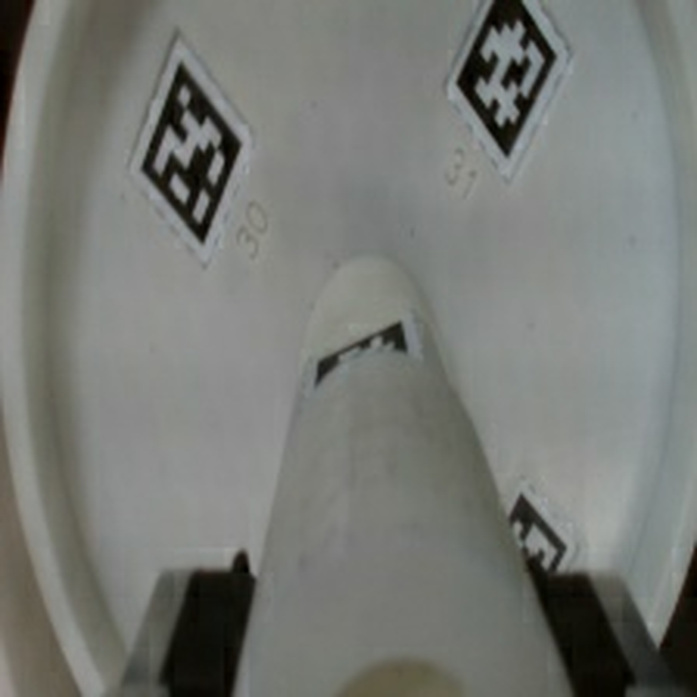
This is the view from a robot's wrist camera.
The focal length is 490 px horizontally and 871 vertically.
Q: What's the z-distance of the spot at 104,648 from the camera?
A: 15.4 centimetres
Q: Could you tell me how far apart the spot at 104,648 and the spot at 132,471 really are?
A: 3.3 centimetres
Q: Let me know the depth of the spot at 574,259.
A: 14.6 centimetres
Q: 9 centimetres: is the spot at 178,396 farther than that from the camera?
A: yes
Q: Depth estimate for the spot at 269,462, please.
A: 15.3 centimetres
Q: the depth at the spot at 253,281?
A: 14.4 centimetres
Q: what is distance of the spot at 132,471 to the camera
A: 15.2 centimetres
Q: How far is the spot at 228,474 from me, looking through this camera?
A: 15.3 centimetres
